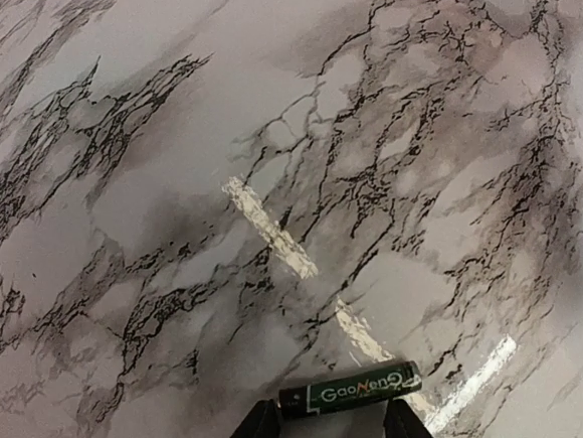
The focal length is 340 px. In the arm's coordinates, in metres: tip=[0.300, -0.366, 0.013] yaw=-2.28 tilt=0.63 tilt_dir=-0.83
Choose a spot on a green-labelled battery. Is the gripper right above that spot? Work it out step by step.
Green-labelled battery: pixel (387, 383)
Going straight down, the gripper lands at: (331, 416)
Gap right in the picture ≈ 0.017 m
Gap up in the picture ≈ 0.009 m
Picture right, in the arm's axes = (cos(yaw), sin(yaw)) = (cos(-2.28), sin(-2.28)) = (-0.651, -0.759)
Picture up, in the arm's axes = (-sin(yaw), cos(yaw)) = (0.759, -0.651)
Move = gap right × picture right + gap up × picture up = 0.017 × (-0.651, -0.759) + 0.009 × (0.759, -0.651) = (-0.004, -0.019) m
Goal = tip + move = (0.300, -0.366) + (-0.004, -0.019) = (0.296, -0.385) m
Length of the move = √((-0.004)² + (-0.019)²) = 0.019 m
Lined up (within 0.02 m)? 0.019 < 0.02, so yes
